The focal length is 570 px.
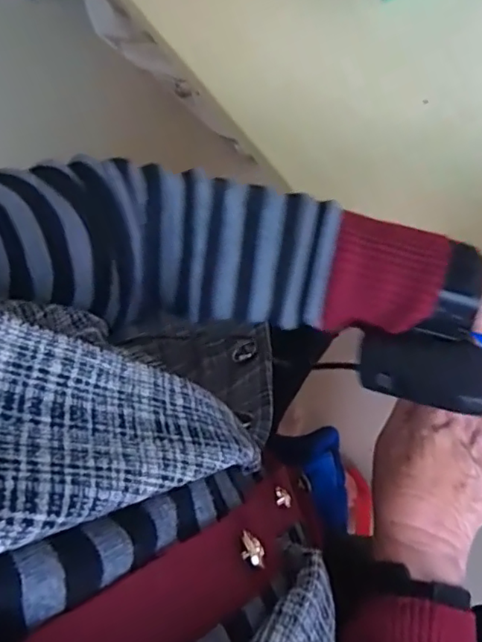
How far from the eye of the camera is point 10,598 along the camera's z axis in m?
0.18

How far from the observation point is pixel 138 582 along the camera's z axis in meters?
0.20

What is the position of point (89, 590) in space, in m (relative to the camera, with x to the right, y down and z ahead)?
(-0.044, 0.081, 0.193)

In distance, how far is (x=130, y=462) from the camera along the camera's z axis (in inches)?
8.05

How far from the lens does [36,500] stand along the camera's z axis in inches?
6.98

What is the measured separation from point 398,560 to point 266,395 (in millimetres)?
140

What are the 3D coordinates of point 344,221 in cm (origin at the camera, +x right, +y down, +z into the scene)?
(5.9, -5.6, 30.5)

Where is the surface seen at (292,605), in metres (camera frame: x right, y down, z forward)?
(0.022, 0.104, 0.221)

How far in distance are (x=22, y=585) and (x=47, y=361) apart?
6.6 cm

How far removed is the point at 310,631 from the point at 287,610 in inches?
0.47

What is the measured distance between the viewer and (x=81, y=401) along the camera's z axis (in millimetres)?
210

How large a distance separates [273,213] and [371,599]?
8.47 inches

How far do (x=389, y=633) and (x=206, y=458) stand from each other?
0.524 feet

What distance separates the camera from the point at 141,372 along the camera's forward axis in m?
0.23

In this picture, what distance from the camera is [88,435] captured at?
203mm

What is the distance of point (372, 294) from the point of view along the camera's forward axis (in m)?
0.29

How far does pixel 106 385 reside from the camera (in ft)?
0.72

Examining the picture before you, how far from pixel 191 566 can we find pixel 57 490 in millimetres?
63
